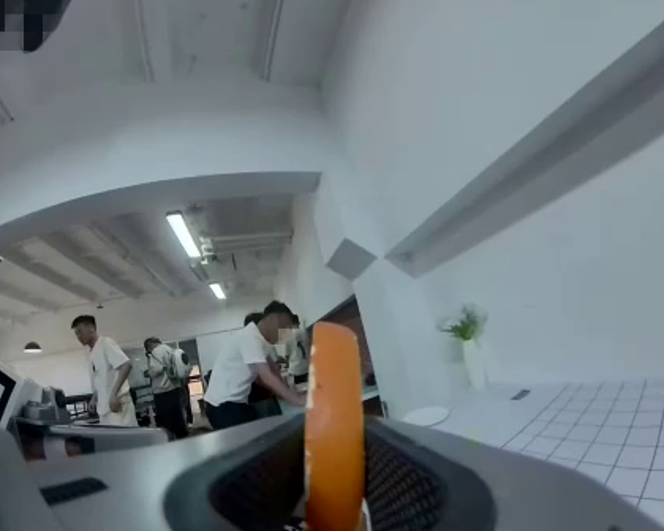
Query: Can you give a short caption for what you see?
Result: People busy in a white-walled workspace
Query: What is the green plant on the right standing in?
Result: A white vase
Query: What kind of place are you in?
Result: You are in an indoor room with white walls and ceiling lights, where several people are standing.
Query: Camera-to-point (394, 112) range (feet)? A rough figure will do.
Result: 3 feet.
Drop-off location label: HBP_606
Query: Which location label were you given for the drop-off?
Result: HBP_606
